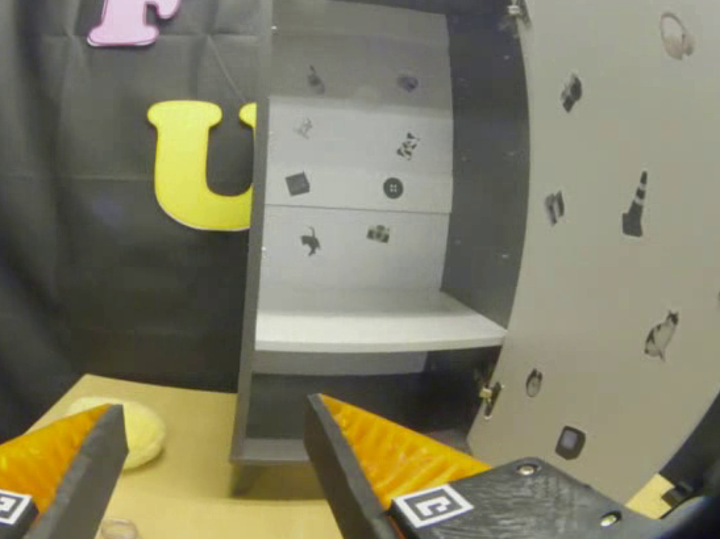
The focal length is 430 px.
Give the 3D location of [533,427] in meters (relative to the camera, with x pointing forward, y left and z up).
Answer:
(0.469, -0.236, -0.229)

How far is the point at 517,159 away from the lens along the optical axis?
0.581 m

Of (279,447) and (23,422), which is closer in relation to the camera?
(279,447)

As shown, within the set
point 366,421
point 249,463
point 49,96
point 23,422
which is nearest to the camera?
point 366,421

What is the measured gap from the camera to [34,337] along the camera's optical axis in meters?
0.771

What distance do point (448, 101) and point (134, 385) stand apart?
1.001 metres

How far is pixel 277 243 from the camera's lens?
76.6 centimetres

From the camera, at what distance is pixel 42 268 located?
0.754 m

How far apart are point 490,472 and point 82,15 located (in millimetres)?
1206

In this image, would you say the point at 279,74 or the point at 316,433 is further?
the point at 279,74

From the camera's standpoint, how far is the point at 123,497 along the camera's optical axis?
0.511 m

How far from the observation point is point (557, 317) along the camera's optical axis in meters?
0.473

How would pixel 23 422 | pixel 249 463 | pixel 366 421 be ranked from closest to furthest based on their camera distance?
pixel 366 421
pixel 249 463
pixel 23 422

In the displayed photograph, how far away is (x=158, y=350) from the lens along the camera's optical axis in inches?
34.20

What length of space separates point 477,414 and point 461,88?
64.8cm

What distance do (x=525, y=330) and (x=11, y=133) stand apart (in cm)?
111.2

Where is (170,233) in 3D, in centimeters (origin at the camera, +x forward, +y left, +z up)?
(81.7, 39.7, 8.1)

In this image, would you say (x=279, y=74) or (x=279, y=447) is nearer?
(x=279, y=447)

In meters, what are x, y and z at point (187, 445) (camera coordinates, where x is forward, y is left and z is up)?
(0.704, 0.293, -0.400)

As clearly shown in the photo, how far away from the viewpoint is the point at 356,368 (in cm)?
82.7

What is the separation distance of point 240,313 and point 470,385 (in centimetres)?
51.5

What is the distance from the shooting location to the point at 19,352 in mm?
764

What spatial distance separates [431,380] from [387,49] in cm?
74.2
